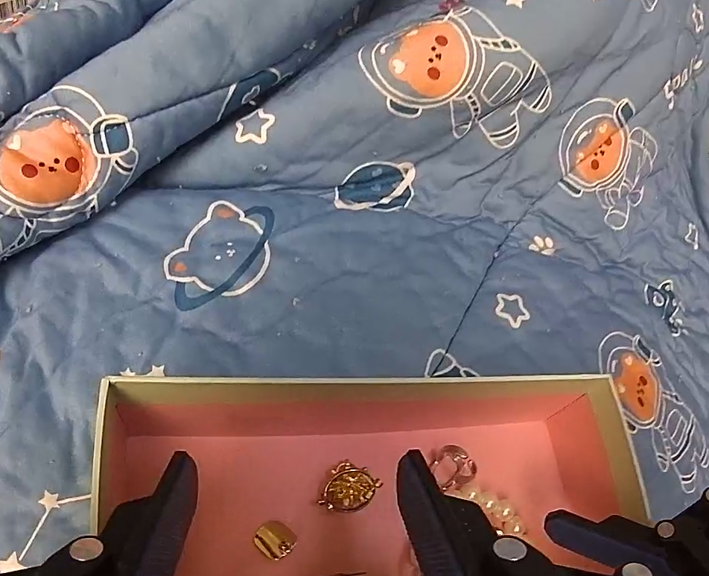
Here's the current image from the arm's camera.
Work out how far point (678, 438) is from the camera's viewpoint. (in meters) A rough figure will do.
Approximately 0.24 meters.

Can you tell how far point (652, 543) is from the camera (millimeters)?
Approximately 114 millimeters.

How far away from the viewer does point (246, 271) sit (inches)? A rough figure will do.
Approximately 8 inches.

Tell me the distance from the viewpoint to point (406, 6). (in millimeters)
Approximately 262 millimeters.

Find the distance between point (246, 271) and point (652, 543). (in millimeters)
Approximately 201 millimeters.

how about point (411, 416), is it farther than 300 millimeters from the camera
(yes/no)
No.

